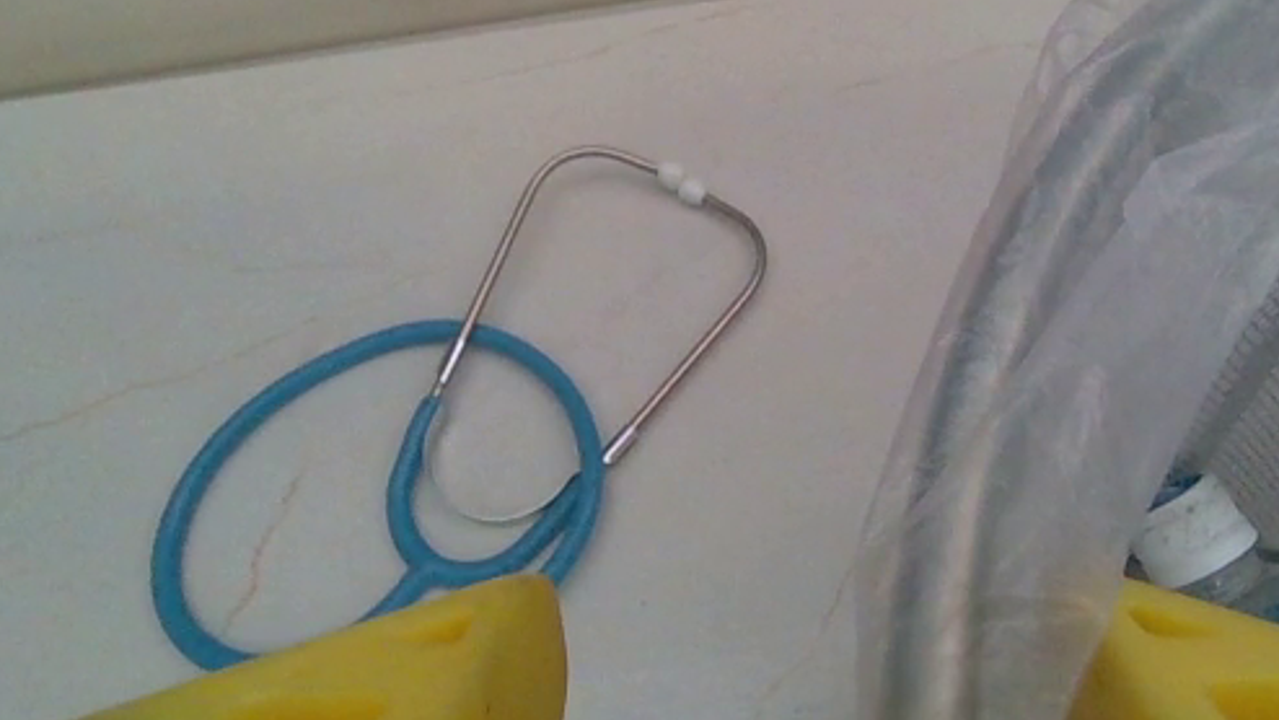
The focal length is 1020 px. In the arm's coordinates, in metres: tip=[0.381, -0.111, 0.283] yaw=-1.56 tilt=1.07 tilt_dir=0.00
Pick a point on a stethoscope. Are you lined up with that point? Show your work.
Stethoscope: at (565, 521)
Going straight down, the gripper lands: below the image
Gap right in the image ≈ -0.078 m
Gap up in the image ≈ 0.108 m
Image right, in the arm's axes = (cos(yaw), sin(yaw)) = (cos(-1.56), sin(-1.56)) = (0.011, -1.000)
Image up, in the arm's axes = (-sin(yaw), cos(yaw)) = (1.000, 0.011)
Move = gap right · image right + gap up · image up = -0.078 · (0.011, -1.000) + 0.108 · (1.000, 0.011) = (0.107, 0.079) m
New position = tip + move = (0.381, -0.111) + (0.107, 0.079) = (0.488, -0.032) m
Distance to move = √(0.107² + 0.079²) = 0.133 m
Lined up (within 0.02 m)? 0.133 ≥ 0.02, so no
